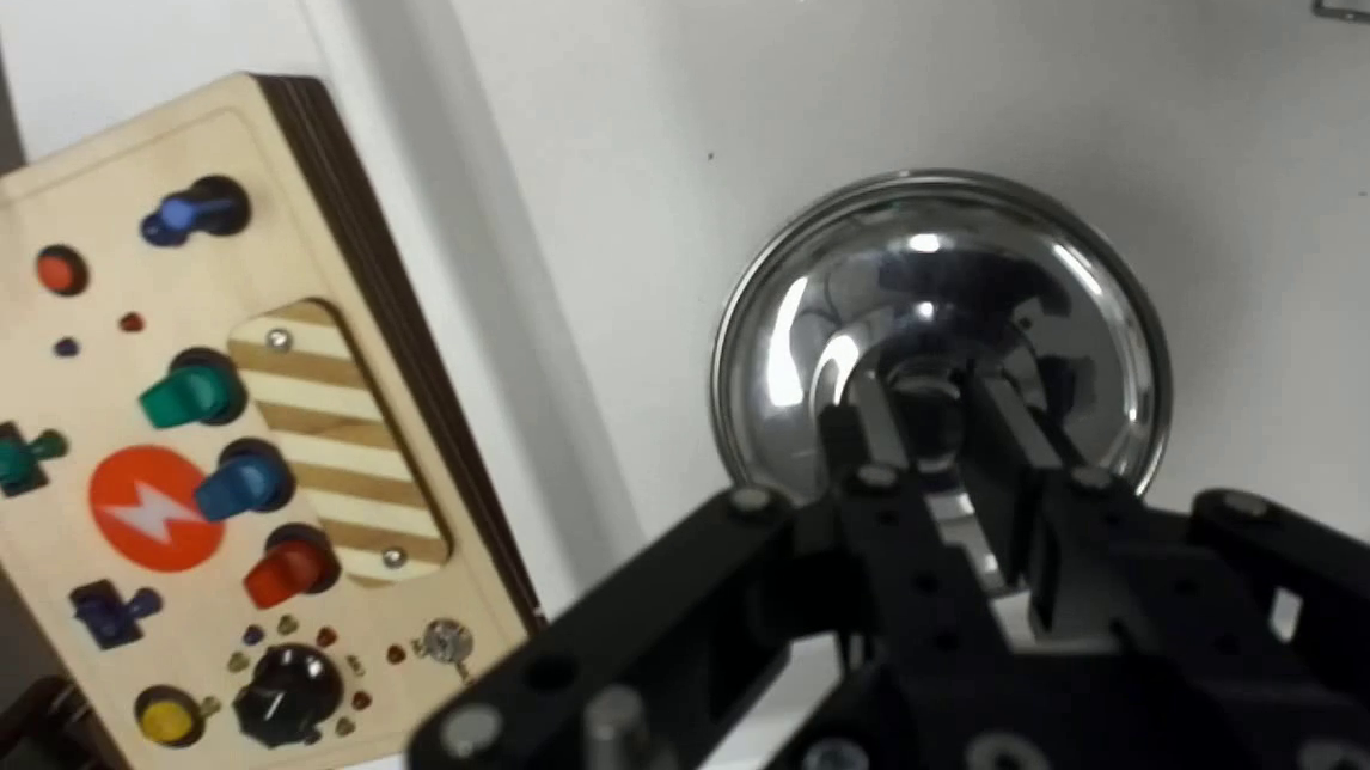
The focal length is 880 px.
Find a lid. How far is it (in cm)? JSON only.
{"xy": [937, 269], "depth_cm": 18.5}
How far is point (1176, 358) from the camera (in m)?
0.234
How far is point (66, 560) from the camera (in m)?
0.267
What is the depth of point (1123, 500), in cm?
12.6
